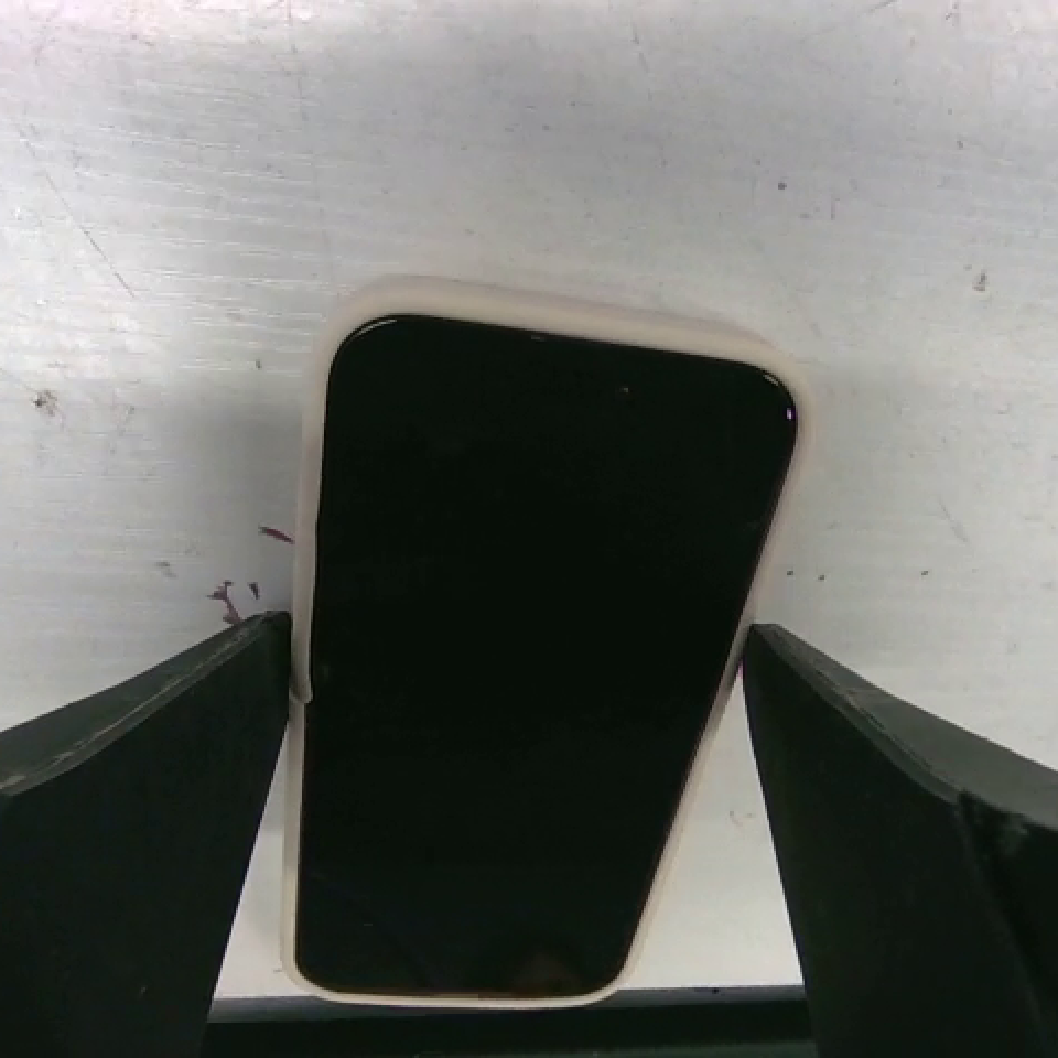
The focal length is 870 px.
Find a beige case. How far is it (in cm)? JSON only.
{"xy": [444, 298], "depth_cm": 12.4}
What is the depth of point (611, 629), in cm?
14.5
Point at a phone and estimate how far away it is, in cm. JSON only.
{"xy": [545, 479], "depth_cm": 13.2}
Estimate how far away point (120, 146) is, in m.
0.115
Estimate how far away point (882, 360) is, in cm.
14.1
